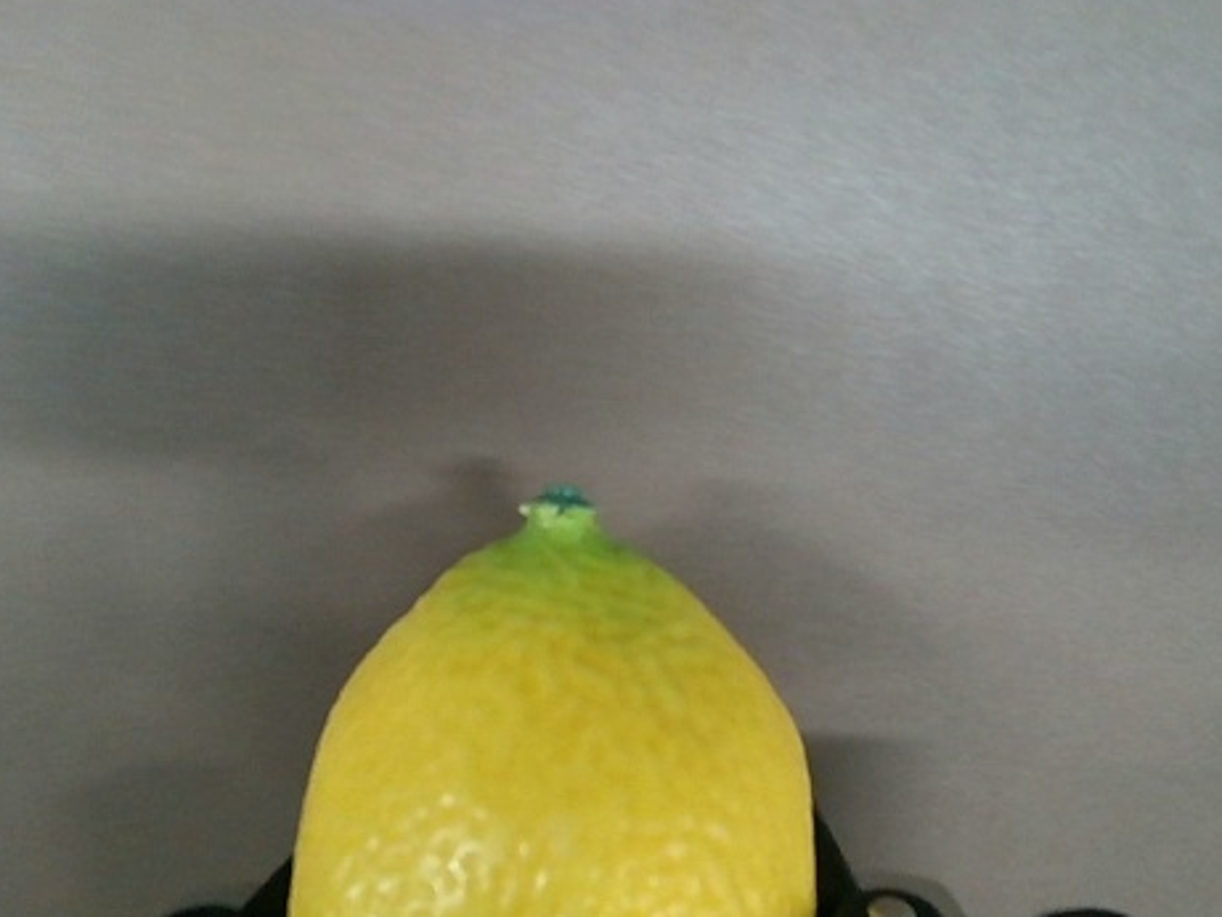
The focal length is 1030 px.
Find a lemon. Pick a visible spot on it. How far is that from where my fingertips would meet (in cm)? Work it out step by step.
Where the fingertips would meet: at (580, 809), depth ≈ 16.4 cm
Lemon: at (555, 841), depth ≈ 9.6 cm
Forward = object depth − fingertip depth = 9.6 − 16.4 = -6.8 cm
Right of the fingertips ≈ 0.2 cm
Down from the fingertips ≈ -2.2 cm
Total distance = √(forward² + right² + down²) = √((-6.8)² + 0.2² + (-2.2)²) = 7.1 cm
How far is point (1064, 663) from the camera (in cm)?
15.5
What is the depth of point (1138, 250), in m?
0.145
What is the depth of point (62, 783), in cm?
15.7
